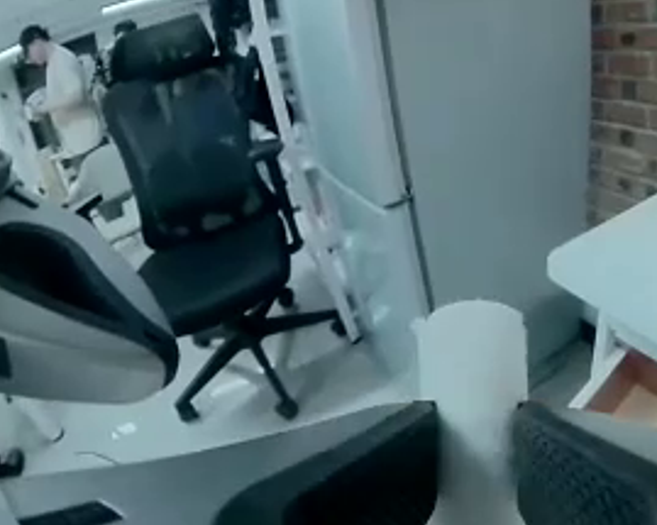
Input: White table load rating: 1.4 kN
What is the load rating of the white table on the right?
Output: The white table's load rating is 1.4 kN.
Input: Please estimate how far the spot at column 575, row 130 lies from the white cylinder at column 475, row 360. Use m. Digits only.
Output: 0.807
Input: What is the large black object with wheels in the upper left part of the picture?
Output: It is an office chair with a headrest.
Input: How distant is the spot at column 206, row 391 from the spot at column 392, row 282 (m)? Digits only.
Output: 0.940
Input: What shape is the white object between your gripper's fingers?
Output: A cylinder
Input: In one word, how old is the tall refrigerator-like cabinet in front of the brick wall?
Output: Unknown
Input: distance camera the white cylinder at column 475, row 360
Use m. Digits only.
Output: 0.108
